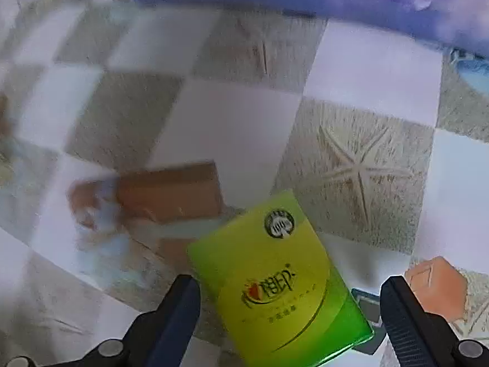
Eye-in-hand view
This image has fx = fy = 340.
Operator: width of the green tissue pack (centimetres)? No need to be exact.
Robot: 4 cm
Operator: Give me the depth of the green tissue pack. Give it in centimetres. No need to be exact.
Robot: 11 cm
